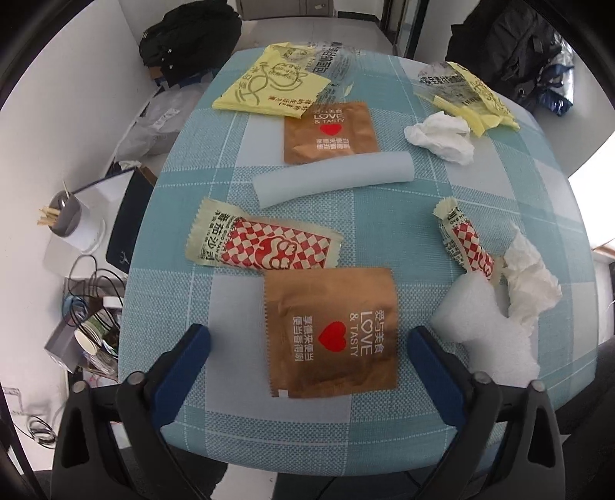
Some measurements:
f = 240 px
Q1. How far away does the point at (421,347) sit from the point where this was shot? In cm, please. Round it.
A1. 9 cm

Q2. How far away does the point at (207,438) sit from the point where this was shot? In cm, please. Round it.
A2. 9 cm

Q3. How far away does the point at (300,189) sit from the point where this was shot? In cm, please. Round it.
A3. 13 cm

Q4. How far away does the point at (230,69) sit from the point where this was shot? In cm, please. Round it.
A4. 18 cm

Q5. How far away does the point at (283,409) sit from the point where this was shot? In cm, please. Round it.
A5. 10 cm

